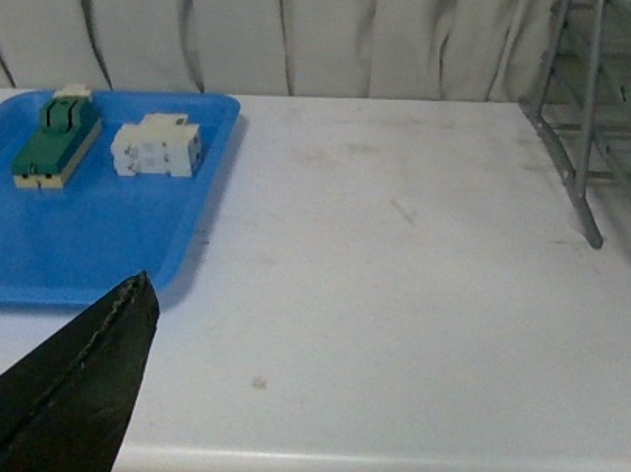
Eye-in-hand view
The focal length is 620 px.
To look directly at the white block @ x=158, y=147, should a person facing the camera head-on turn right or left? right
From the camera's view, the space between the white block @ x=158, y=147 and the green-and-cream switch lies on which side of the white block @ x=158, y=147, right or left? left
